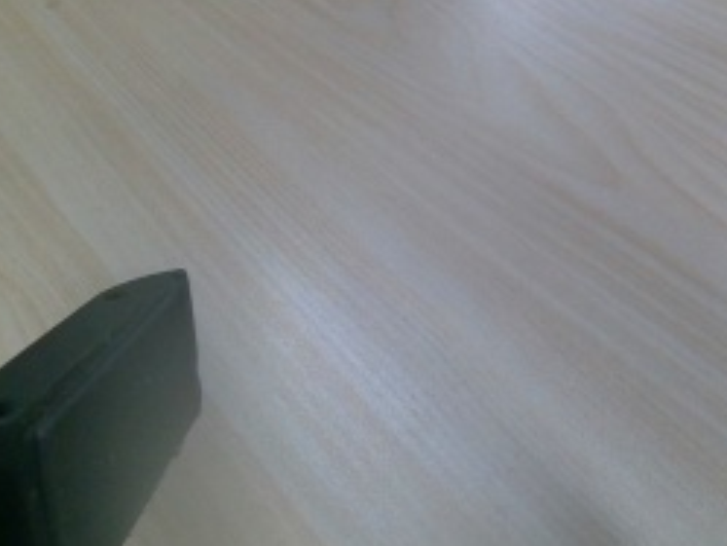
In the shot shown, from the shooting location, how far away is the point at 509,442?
0.490 ft

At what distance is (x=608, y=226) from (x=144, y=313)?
0.485 ft

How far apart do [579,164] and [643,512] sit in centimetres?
10.5

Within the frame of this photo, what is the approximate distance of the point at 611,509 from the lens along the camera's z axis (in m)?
0.139

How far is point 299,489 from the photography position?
14.7cm

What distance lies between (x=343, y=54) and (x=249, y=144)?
0.171ft

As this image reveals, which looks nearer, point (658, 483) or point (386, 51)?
point (658, 483)

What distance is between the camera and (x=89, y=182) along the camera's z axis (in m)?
0.200

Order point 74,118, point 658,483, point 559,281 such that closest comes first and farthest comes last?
point 658,483, point 559,281, point 74,118

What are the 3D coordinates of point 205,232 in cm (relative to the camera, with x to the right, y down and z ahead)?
(-4.5, -1.2, 18.8)

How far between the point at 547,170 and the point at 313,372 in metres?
0.096

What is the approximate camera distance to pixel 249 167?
20.0 centimetres

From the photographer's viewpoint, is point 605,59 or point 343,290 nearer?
point 343,290

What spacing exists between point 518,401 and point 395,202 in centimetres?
7.0

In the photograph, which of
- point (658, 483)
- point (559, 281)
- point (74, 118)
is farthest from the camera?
point (74, 118)

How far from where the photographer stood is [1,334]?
17.4cm

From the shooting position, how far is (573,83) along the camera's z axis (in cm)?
21.4

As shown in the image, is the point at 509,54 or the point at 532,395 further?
the point at 509,54

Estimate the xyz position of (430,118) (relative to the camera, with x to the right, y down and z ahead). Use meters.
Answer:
(0.023, -0.051, 0.208)

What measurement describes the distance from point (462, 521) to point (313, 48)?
0.551 ft

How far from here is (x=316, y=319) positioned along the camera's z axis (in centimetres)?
17.0

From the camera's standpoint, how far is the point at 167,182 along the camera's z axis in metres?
0.198

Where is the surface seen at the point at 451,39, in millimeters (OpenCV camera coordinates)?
(33, -86, 230)
